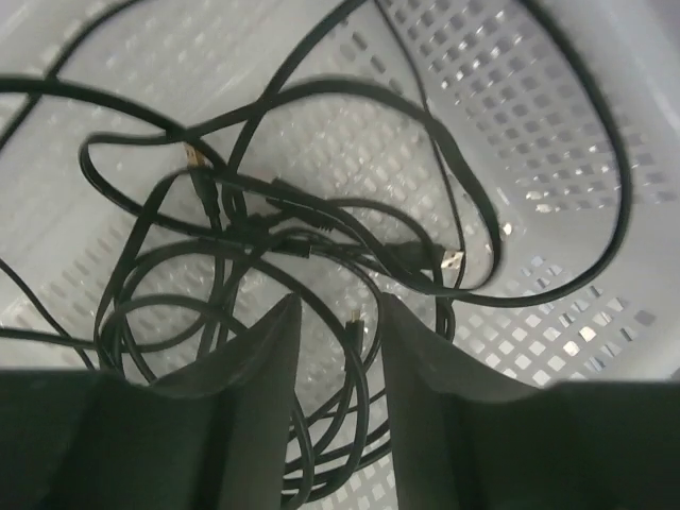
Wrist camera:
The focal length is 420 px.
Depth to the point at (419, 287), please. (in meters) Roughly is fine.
around 0.24 m
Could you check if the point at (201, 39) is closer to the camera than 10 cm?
nope
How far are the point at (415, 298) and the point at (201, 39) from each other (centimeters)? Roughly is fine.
around 19 cm
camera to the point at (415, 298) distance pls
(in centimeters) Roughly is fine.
around 27 cm
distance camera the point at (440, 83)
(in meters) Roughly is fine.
around 0.25 m
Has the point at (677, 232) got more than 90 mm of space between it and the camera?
yep
